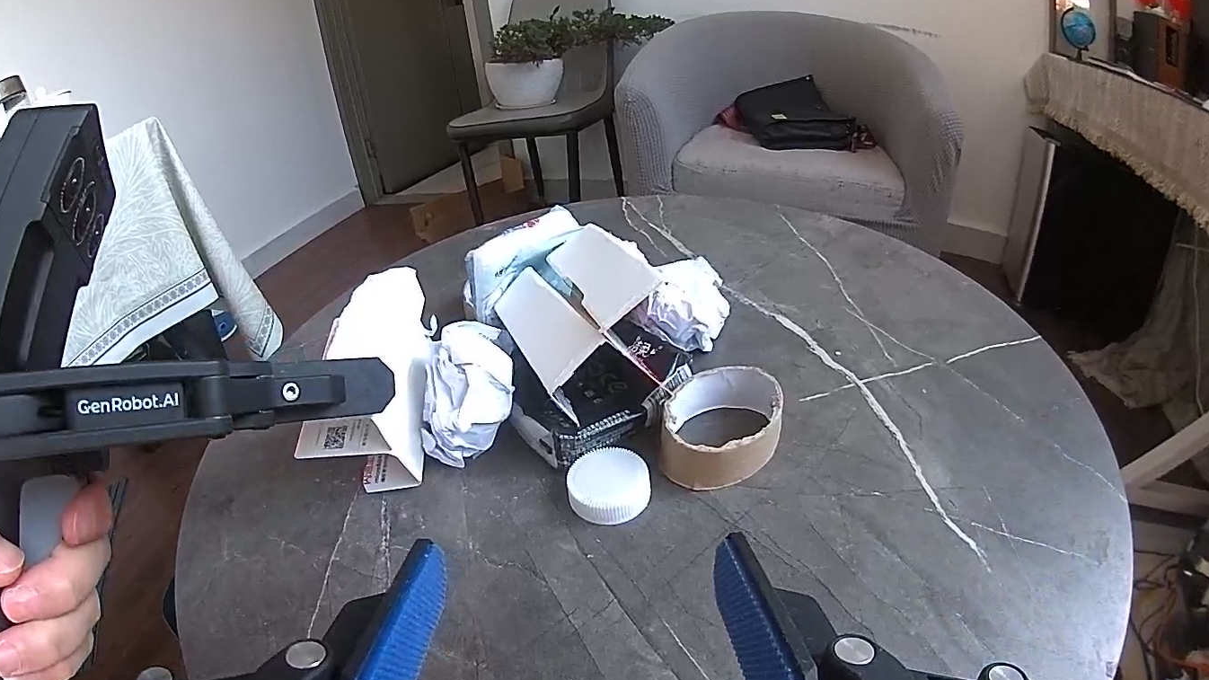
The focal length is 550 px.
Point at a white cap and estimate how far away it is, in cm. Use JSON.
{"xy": [609, 484], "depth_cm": 19.6}
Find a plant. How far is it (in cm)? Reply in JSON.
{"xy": [534, 37], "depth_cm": 114.4}
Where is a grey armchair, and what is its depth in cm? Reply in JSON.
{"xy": [786, 178], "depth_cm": 94.5}
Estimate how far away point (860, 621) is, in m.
0.15
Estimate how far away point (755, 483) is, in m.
0.20
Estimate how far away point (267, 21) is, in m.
1.55
